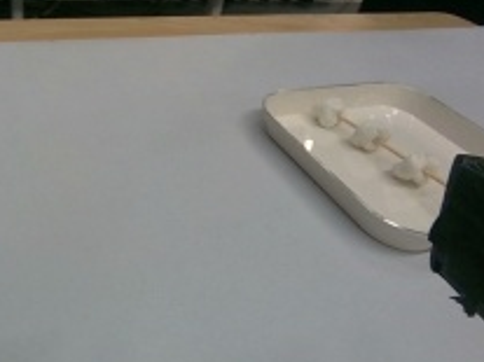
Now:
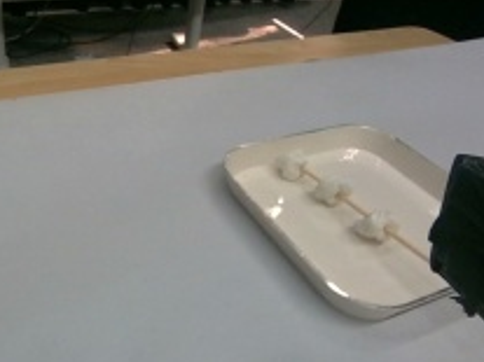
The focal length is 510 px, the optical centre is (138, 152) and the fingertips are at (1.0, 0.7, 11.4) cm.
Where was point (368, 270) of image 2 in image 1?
[407, 209]
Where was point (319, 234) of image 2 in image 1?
[357, 175]
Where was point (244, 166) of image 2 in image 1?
[281, 113]
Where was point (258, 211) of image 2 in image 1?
[299, 146]
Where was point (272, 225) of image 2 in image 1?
[314, 158]
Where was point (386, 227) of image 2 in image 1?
[425, 169]
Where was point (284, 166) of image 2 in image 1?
[320, 114]
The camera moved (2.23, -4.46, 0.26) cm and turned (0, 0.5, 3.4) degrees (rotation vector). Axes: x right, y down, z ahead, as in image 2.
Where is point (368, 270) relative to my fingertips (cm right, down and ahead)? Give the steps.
In image 1: (407, 209)
Lens distortion: small
Without the rotation = (407, 209) rotated by (0, -0.5, -3.4) degrees = (404, 193)
Parallax in y = 193 - 270 = -77 px
Pixels from centre = 193 - 152 = 41 px
Depth = (focal length * move down - pixels from centre * move ahead) / parallax = (510 * (-4.46) - 41 * 0.26) / (-77) = (-2274.6 - 10.66) / (-77) = -2285.26 / (-77) = 29.7 cm
Right of the camera ~ 13.5 cm
Down from the camera ~ 6.9 cm
From the fingertips = (right, down, depth) - fingertips = (13.5, 6.9, 29.7) - (1.0, 0.7, 11.4) = (12.5, 6.2, 18.3) cm
Between the fingers? no
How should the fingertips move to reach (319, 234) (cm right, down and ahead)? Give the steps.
In image 1: (357, 175)
Lens distortion: small
Without the rotation = (357, 175) rotated by (0, -0.5, -3.4) degrees = (353, 162)
Parallax in y = 162 - 234 = -72 px
Pixels from centre = 162 - 152 = 10 px
Depth = (focal length * move down - pixels from centre * move ahead) / parallax = (510 * (-4.46) - 10 * 0.26) / (-72) = (-2274.6 - 2.6) / (-72) = -2277.2 / (-72) = 31.6 cm
Right of the camera = (x - centre x) * depth / focal length = (319 - 138) * 31.6 / 510 = 11.2 cm
Down from the camera = (y - centre y) * depth / focal length = (234 - 152) * 31.6 / 510 = 5.1 cm
From the fingertips = (right, down, depth) - fingertips = (11.2, 5.1, 31.6) - (1.0, 0.7, 11.4) = (10.2, 4.4, 20.2) cm
Between the fingers? no
